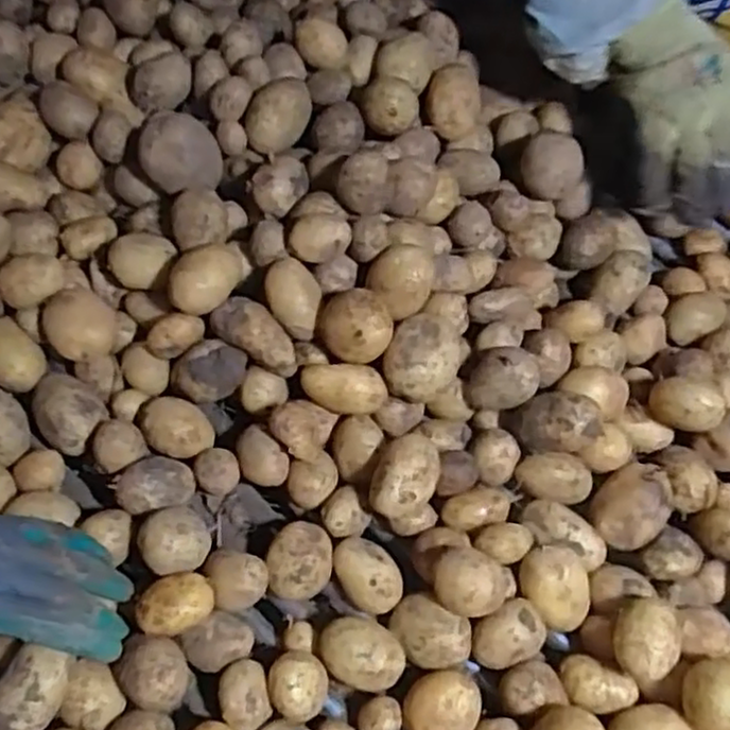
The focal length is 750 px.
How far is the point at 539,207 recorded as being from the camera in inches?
27.75

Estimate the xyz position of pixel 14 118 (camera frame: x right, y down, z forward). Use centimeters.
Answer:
(-30.2, -21.2, 64.5)

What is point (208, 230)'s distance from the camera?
0.598 m

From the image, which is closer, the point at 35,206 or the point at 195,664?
the point at 195,664

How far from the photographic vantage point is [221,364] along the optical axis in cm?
57.0

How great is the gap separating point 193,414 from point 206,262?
116 mm

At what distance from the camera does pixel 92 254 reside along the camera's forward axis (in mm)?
625

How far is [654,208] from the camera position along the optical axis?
0.656m

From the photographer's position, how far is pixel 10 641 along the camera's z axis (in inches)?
18.44

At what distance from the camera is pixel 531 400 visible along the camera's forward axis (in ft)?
1.884

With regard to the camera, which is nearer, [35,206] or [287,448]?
[287,448]

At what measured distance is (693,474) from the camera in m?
0.572

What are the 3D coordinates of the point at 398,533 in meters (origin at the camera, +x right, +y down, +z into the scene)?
(0.025, 0.126, 0.553)

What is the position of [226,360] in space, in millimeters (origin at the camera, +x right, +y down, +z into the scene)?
(-107, -3, 573)

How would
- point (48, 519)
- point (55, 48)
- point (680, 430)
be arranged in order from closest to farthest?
point (48, 519) < point (680, 430) < point (55, 48)

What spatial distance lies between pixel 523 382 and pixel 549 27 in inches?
12.44

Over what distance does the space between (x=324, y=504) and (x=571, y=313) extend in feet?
0.817

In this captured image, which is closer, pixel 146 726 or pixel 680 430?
pixel 146 726

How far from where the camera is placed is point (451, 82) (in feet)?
2.206

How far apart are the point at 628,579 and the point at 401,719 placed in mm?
192

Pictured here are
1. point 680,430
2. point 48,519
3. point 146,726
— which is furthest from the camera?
point 680,430

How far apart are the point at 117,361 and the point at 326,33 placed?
1.111 ft

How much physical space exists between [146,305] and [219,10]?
1.035 ft
